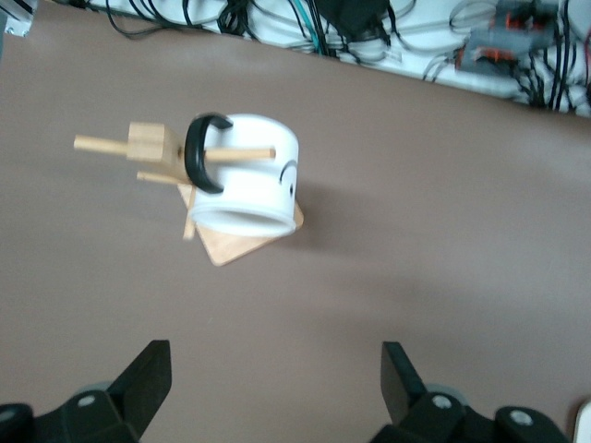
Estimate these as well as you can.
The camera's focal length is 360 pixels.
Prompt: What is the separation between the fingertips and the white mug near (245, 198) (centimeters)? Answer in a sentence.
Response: The Euclidean distance from the gripper fingertips to the white mug near (245, 198) is 14.9 centimeters.

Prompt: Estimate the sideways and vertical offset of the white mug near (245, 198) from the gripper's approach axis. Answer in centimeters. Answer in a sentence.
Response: The alignment correction needed for the white mug near (245, 198) in the gripper's frame is 3.2 centimeters left and 7.2 centimeters up.

